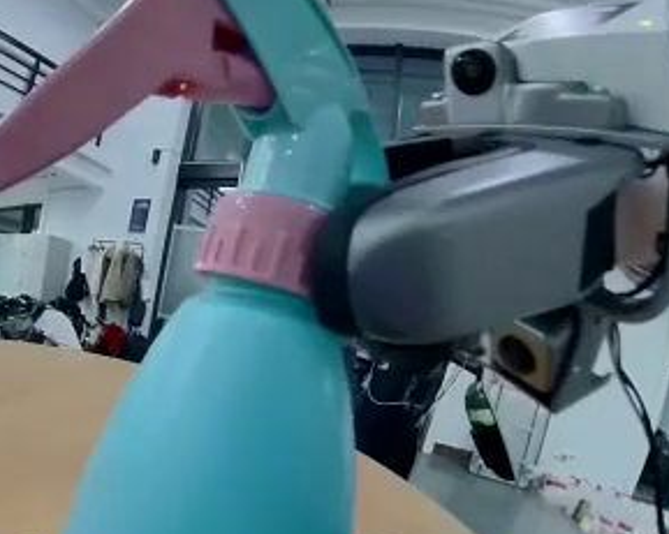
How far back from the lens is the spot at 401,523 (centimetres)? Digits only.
23.7
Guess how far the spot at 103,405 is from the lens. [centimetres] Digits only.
30.3
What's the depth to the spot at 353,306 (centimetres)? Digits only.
6.5
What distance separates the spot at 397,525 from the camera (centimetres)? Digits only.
23.1
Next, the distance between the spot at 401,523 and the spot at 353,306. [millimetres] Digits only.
259
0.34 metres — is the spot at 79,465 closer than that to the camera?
Yes.
